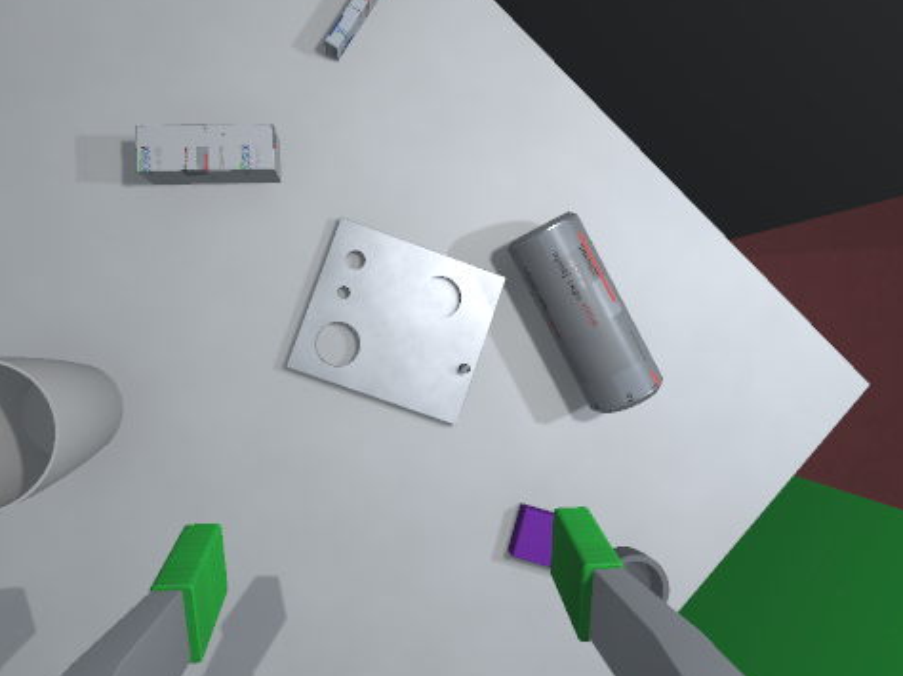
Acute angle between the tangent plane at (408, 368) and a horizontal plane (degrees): 0
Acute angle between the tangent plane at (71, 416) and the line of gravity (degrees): 2
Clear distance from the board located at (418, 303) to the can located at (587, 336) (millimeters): 10
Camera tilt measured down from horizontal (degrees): 80
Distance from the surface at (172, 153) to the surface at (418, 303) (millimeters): 191
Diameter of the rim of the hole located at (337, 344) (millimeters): 31
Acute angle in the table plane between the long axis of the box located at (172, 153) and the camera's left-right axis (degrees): 3
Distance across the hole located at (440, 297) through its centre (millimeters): 31
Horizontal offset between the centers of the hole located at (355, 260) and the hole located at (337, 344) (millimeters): 61
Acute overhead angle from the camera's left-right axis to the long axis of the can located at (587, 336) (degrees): 62
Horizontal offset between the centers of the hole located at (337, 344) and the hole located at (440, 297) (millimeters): 80
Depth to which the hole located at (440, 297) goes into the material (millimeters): 6
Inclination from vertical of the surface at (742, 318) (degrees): 90
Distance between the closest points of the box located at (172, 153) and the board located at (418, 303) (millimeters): 50
